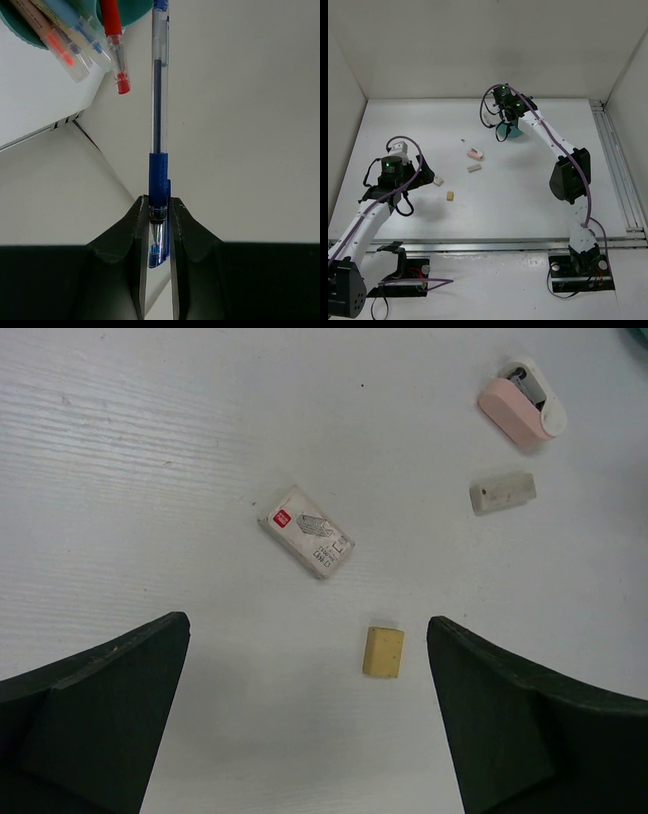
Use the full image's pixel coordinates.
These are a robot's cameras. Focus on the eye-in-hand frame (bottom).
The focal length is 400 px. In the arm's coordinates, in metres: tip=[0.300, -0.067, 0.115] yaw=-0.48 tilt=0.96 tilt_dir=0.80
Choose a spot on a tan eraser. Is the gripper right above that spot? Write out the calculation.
Tan eraser: pixel (383, 652)
Spot straight below the gripper: (250, 607)
Error right in the picture ~ 0.086 m
Error up in the picture ~ -0.032 m
Picture right, in the arm's axes = (cos(yaw), sin(yaw)) = (cos(-0.48), sin(-0.48)) = (0.887, -0.462)
Picture up, in the arm's axes = (-sin(yaw), cos(yaw)) = (0.462, 0.887)
Move = error right * picture right + error up * picture up = 0.086 * (0.887, -0.462) + (-0.032) * (0.462, 0.887) = (0.061, -0.068) m
Goal = tip + move = (0.300, -0.067) + (0.061, -0.068) = (0.361, -0.135) m
Length of the move = sqrt(0.061**2 + (-0.068)**2) = 0.091 m
Lined up (within 0.02 m)? 0.091 >= 0.02, so no
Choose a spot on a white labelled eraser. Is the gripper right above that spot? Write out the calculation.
White labelled eraser: pixel (306, 531)
Spot straight below the gripper: (250, 607)
Error right in the picture ~ 0.030 m
Error up in the picture ~ 0.046 m
Picture right, in the arm's axes = (cos(yaw), sin(yaw)) = (cos(-0.48), sin(-0.48)) = (0.887, -0.462)
Picture up, in the arm's axes = (-sin(yaw), cos(yaw)) = (0.462, 0.887)
Move = error right * picture right + error up * picture up = 0.030 * (0.887, -0.462) + 0.046 * (0.462, 0.887) = (0.048, 0.027) m
Goal = tip + move = (0.300, -0.067) + (0.048, 0.027) = (0.348, -0.040) m
Length of the move = sqrt(0.048**2 + 0.027**2) = 0.055 m
Lined up (within 0.02 m)? 0.055 >= 0.02, so no
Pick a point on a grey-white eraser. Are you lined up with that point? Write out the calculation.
Grey-white eraser: pixel (502, 492)
Spot straight below the gripper: (250, 607)
Error right in the picture ~ 0.186 m
Error up in the picture ~ 0.083 m
Picture right, in the arm's axes = (cos(yaw), sin(yaw)) = (cos(-0.48), sin(-0.48)) = (0.887, -0.462)
Picture up, in the arm's axes = (-sin(yaw), cos(yaw)) = (0.462, 0.887)
Move = error right * picture right + error up * picture up = 0.186 * (0.887, -0.462) + 0.083 * (0.462, 0.887) = (0.203, -0.012) m
Goal = tip + move = (0.300, -0.067) + (0.203, -0.012) = (0.503, -0.079) m
Length of the move = sqrt(0.203**2 + (-0.012)**2) = 0.203 m
Lined up (within 0.02 m)? 0.203 >= 0.02, so no
